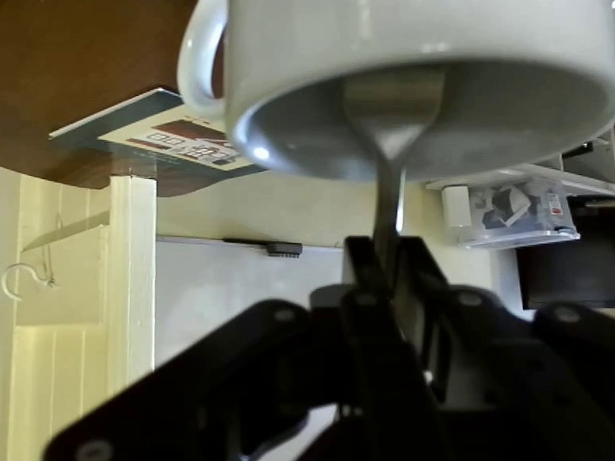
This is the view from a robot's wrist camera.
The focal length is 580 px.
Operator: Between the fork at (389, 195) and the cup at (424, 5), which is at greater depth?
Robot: the fork
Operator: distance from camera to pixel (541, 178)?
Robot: about 2.63 m
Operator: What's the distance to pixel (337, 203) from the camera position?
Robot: about 2.41 m
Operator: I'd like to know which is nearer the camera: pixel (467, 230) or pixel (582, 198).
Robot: pixel (467, 230)
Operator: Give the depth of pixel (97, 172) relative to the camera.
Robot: about 0.51 m
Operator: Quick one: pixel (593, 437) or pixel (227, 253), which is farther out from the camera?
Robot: pixel (227, 253)
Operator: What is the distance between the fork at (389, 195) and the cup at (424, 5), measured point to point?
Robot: about 0.07 m
